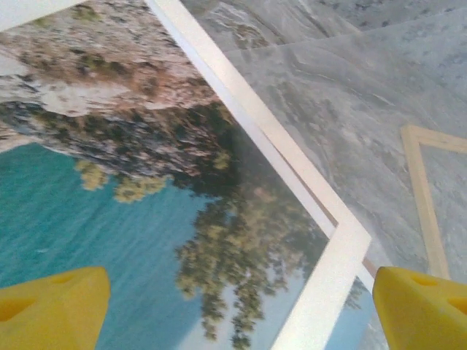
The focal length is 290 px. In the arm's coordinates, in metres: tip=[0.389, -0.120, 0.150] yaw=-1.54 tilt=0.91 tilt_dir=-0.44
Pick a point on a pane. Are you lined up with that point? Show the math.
Pane: at (132, 175)
Going straight down, the gripper lands at: (146, 278)
Error right in the image: about -0.018 m
Error up in the image: about 0.073 m
Image right, in the arm's axes = (cos(yaw), sin(yaw)) = (cos(-1.54), sin(-1.54)) = (0.031, -1.000)
Image up, in the arm's axes = (-sin(yaw), cos(yaw)) = (1.000, 0.031)
Move = error right * image right + error up * image up = -0.018 * (0.031, -1.000) + 0.073 * (1.000, 0.031) = (0.072, 0.020) m
Goal = tip + move = (0.389, -0.120) + (0.072, 0.020) = (0.461, -0.100) m
Length of the move = sqrt(0.072^2 + 0.020^2) = 0.075 m
Lined up (within 0.02 m)? 0.075 >= 0.02, so no
